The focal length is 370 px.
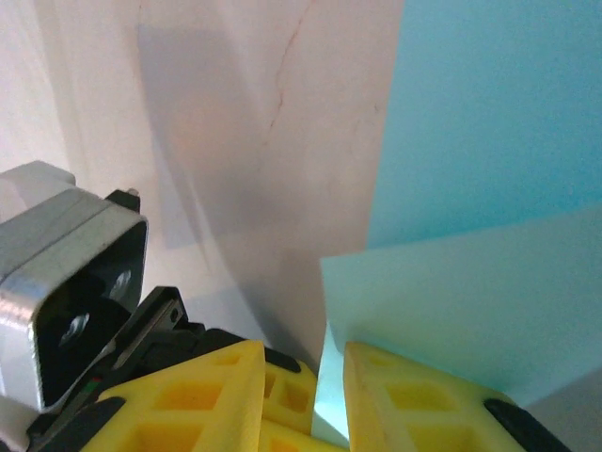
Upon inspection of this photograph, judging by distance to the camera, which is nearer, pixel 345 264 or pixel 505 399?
pixel 505 399

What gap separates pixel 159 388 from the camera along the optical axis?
6.8 centimetres

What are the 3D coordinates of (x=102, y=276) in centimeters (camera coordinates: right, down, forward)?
(-5.5, 1.4, 10.3)

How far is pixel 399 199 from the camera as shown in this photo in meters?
0.095

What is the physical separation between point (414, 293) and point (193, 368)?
0.056 metres

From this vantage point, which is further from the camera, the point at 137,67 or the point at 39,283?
the point at 137,67

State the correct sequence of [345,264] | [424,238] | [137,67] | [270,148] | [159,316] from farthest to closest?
1. [137,67]
2. [159,316]
3. [270,148]
4. [345,264]
5. [424,238]

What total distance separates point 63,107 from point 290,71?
62.1 cm

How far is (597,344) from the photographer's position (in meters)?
0.066

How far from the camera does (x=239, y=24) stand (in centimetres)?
13.8

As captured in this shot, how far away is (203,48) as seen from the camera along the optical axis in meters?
0.165

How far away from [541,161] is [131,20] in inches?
10.34

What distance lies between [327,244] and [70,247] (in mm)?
73

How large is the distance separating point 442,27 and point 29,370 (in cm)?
13.0

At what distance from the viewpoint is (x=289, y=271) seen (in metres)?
0.146

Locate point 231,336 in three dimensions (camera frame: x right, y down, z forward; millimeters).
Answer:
(-26, 43, 143)

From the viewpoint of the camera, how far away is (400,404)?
0.071 meters

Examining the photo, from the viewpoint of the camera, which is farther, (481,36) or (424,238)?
(424,238)

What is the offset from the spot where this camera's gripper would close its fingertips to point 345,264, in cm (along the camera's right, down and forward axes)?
(1.3, -2.2, 2.1)

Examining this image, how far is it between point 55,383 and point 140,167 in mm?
219

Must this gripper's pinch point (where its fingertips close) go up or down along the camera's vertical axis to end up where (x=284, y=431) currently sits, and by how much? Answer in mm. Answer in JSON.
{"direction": "down", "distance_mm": 32}

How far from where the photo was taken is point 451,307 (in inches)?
3.41

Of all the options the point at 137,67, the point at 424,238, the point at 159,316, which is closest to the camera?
the point at 424,238

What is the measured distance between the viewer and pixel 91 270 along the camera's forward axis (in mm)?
96

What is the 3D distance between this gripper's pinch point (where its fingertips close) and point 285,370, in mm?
49

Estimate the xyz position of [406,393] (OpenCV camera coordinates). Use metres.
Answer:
(0.021, 0.033, 0.072)

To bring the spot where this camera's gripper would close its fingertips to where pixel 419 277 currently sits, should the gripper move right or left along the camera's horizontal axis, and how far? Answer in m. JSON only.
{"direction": "right", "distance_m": 0.029}
